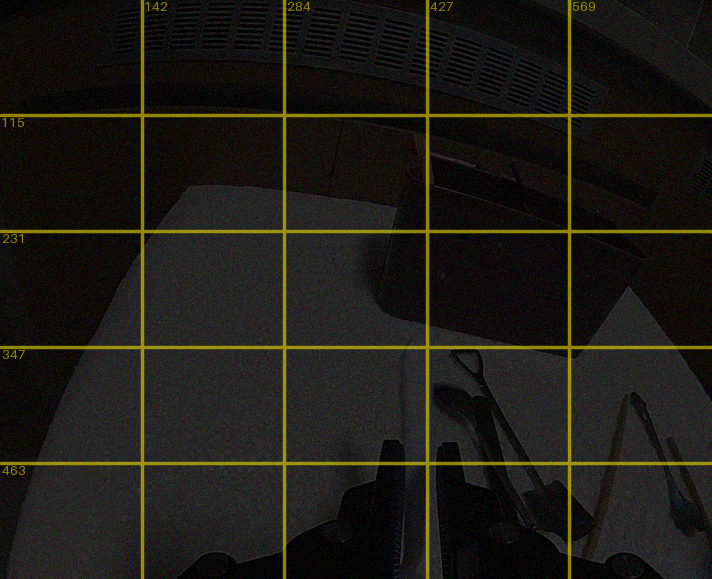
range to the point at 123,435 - 180mm
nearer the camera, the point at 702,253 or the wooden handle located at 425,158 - the wooden handle located at 425,158
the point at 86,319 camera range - 552mm
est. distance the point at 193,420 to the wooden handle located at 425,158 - 236mm
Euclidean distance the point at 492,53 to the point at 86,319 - 669mm
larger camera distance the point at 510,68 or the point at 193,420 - the point at 510,68
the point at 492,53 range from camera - 371mm
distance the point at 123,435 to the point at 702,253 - 798mm
